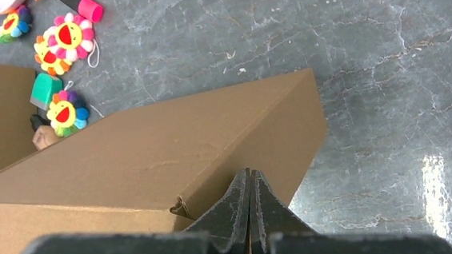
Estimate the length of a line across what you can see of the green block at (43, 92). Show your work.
Actual size ≈ 5.2 cm
Opposite edges: (37, 106), (52, 77)
Size in pixels = √((52 - 37)² + (106 - 77)²) = 33 px
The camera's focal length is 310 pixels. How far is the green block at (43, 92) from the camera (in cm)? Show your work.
Distance from the camera = focal length · actual size / size in pixels = 310 · 5.2 / 33 = 48.8 cm
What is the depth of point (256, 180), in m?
0.126
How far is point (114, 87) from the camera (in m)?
0.446
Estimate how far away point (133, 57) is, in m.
0.431
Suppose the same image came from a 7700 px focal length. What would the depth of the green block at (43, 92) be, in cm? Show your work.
Distance from the camera = focal length · actual size / size in pixels = 7700 · 5.2 / 33 = 1213.3 cm
